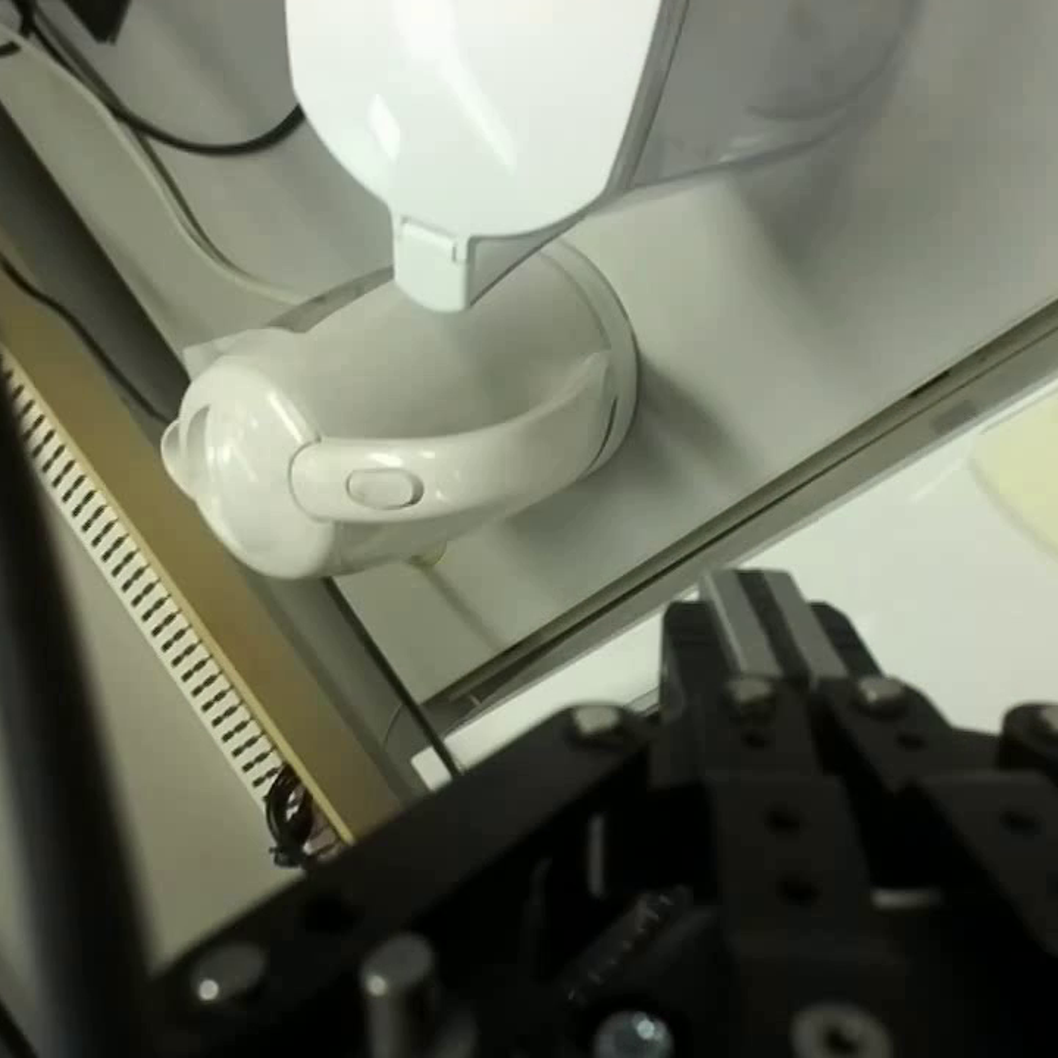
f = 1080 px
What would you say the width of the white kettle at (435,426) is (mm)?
129
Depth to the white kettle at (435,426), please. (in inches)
19.8
